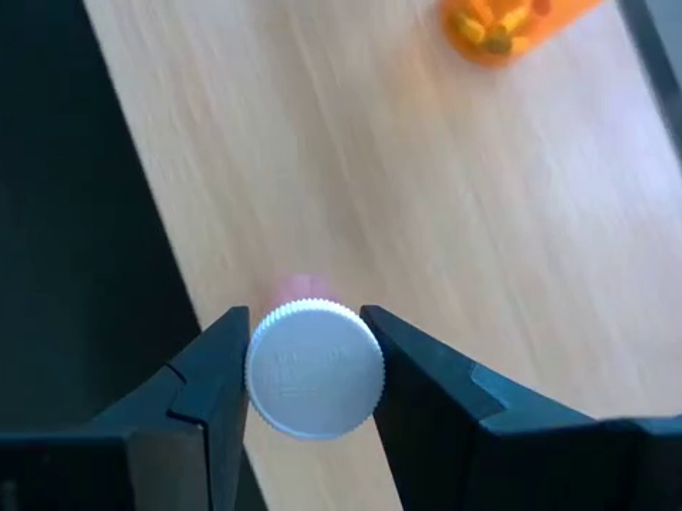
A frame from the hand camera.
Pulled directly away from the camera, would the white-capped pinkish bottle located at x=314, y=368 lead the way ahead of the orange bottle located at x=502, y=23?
No

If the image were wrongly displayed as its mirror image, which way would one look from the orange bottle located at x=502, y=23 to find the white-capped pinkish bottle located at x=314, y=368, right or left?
Right

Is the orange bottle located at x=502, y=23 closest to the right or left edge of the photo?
Right

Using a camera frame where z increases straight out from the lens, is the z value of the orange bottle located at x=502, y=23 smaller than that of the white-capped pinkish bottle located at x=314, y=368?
No

